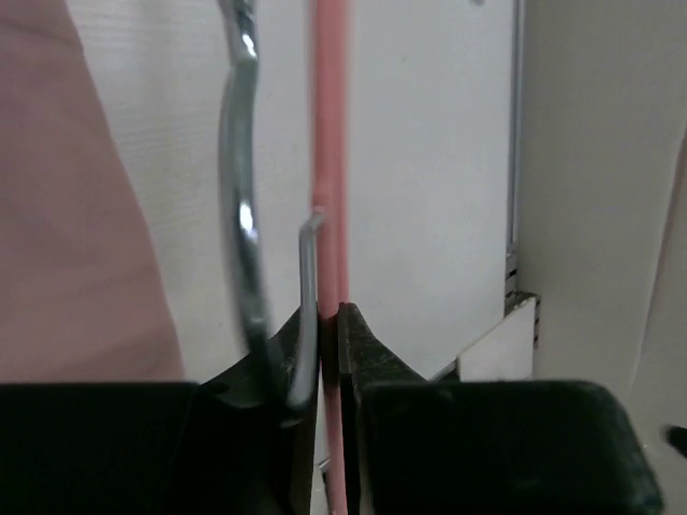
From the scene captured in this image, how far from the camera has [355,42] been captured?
29.4 centimetres

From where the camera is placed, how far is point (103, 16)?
0.624 feet

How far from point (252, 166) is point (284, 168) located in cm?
2.5

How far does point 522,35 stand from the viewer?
0.46 m

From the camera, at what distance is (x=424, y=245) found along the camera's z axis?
39.6 centimetres

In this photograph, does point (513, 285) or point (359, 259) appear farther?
point (513, 285)

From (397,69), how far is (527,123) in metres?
0.27

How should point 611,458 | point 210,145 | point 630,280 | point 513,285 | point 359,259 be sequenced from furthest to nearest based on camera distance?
point 513,285, point 630,280, point 359,259, point 210,145, point 611,458

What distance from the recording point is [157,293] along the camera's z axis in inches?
8.28

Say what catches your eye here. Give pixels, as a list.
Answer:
- hanger (329, 140)

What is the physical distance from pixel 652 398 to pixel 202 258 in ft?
1.97

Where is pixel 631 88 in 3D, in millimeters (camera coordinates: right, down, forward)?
(308, -189, 449)

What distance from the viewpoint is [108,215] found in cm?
18.8

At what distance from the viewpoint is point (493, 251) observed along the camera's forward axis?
1.617 feet

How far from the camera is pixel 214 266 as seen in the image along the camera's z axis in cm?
25.1

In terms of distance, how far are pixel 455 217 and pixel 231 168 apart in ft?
0.82

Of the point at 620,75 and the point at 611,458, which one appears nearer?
the point at 611,458

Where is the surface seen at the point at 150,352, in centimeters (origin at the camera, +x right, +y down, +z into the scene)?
(-9.9, 4.5, 21.1)
